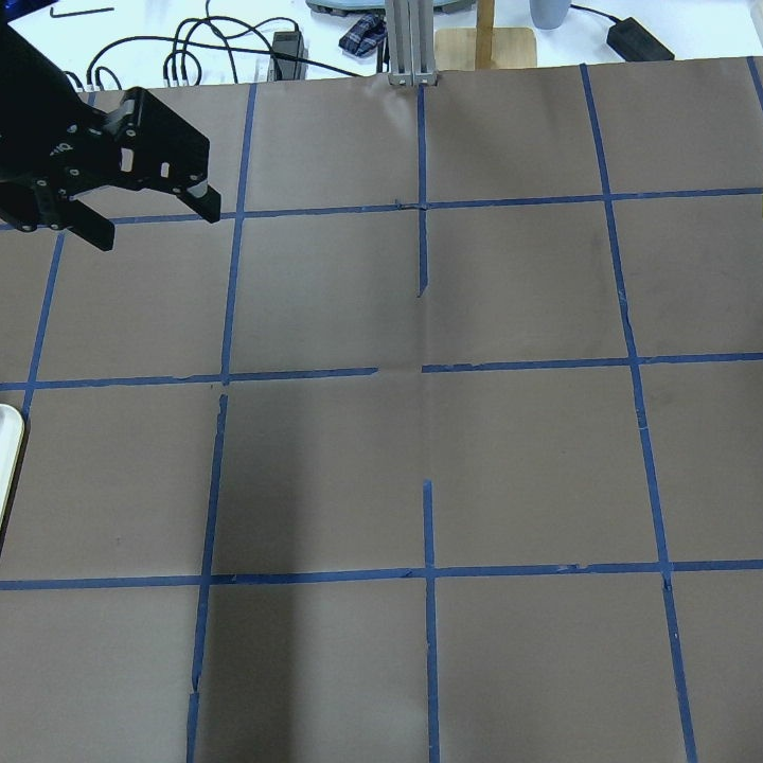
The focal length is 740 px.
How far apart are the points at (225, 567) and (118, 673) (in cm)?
14.7
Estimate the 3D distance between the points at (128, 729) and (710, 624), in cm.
59.3
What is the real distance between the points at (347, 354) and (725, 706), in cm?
54.7
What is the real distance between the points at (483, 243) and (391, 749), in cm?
59.3
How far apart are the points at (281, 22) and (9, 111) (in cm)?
98.6
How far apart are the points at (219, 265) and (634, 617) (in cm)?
64.6
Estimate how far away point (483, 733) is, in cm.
71.6
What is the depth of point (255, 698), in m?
0.74
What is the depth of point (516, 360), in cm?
88.0
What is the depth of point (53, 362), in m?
0.91
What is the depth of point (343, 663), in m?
0.75
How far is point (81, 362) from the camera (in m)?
0.91
